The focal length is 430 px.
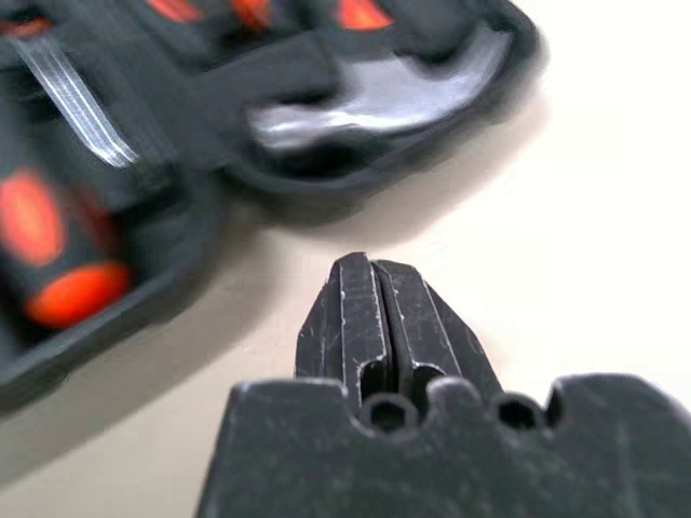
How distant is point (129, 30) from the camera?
0.524 feet

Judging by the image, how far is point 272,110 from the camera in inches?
5.78

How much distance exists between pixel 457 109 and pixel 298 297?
89mm

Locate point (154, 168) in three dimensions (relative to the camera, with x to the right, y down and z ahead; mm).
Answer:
(-57, -28, 131)

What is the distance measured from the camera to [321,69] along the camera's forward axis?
155 millimetres

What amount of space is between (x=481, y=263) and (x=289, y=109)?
0.084m

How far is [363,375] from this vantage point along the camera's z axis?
0.061 metres

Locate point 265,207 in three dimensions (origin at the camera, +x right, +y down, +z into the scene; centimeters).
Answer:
(-2.5, -1.7, 14.3)

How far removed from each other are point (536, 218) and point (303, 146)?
0.084 metres

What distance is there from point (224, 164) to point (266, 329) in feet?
0.178

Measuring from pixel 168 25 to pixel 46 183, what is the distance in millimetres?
79

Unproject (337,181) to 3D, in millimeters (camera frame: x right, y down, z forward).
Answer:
(-1, -25, 140)

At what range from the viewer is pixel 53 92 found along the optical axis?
143mm

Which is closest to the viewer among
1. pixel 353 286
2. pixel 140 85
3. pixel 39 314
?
pixel 353 286

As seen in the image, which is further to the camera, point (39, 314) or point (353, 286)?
point (39, 314)

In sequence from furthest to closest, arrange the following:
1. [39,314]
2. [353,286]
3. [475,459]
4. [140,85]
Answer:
[140,85]
[39,314]
[353,286]
[475,459]

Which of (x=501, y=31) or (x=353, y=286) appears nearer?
(x=353, y=286)

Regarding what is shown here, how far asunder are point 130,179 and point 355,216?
71 mm

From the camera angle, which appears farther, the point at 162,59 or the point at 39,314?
the point at 162,59

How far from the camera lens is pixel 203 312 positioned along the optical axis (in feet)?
0.416

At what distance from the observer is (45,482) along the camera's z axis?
108 mm

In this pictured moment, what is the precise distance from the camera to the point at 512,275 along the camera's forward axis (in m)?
0.138

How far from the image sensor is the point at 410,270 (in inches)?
3.31
